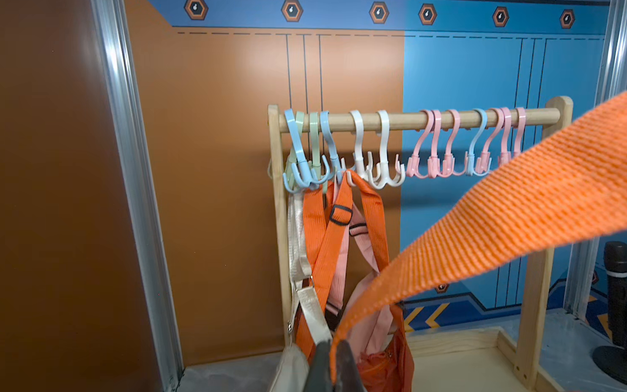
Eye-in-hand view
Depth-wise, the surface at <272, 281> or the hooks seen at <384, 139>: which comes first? hooks seen at <384, 139>
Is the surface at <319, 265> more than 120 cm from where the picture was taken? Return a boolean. False
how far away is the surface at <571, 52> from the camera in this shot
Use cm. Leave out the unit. 70.3
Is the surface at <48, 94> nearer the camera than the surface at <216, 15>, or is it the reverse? surface at <48, 94>
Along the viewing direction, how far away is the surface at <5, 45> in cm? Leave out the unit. 38.1
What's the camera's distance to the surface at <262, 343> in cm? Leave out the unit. 78.0
